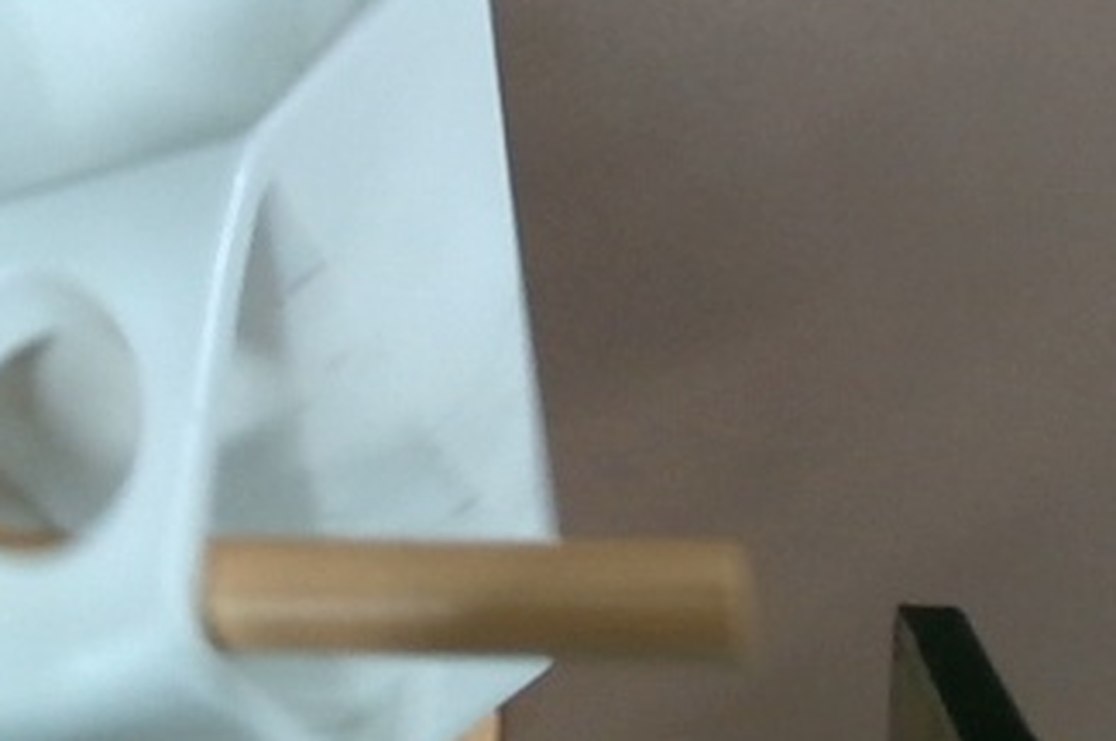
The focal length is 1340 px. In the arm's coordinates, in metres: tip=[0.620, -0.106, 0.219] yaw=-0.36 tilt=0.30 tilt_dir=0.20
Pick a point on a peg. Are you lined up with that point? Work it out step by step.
Peg: pixel (506, 598)
Where the gripper would land: (500, 685)
Gap right in the image ~ -0.012 m
Gap up in the image ~ 0.026 m
Image right, in the arm's axes = (cos(yaw), sin(yaw)) = (cos(-0.36), sin(-0.36)) = (0.936, -0.352)
Image up, in the arm's axes = (-sin(yaw), cos(yaw)) = (0.352, 0.936)
Move = gap right * image right + gap up * image up = -0.012 * (0.936, -0.352) + 0.026 * (0.352, 0.936) = (-0.002, 0.029) m
New position = tip + move = (0.620, -0.106) + (-0.002, 0.029) = (0.618, -0.077) m
Distance to move = sqrt((-0.002)**2 + 0.029**2) = 0.029 m
Lined up (within 0.02 m)? 0.029 >= 0.02, so no
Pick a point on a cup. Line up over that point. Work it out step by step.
Cup: pixel (386, 375)
Where the gripper would land: (500, 685)
Gap right in the image ~ -0.017 m
Gap up in the image ~ 0.040 m
Image right, in the arm's axes = (cos(yaw), sin(yaw)) = (cos(-0.36), sin(-0.36)) = (0.936, -0.352)
Image up, in the arm's axes = (-sin(yaw), cos(yaw)) = (0.352, 0.936)
Move = gap right * image right + gap up * image up = -0.017 * (0.936, -0.352) + 0.040 * (0.352, 0.936) = (-0.002, 0.043) m
New position = tip + move = (0.620, -0.106) + (-0.002, 0.043) = (0.618, -0.063) m
Distance to move = sqrt((-0.002)**2 + 0.043**2) = 0.043 m
Already lined up (within 0.02 m)? 0.043 >= 0.02, so no
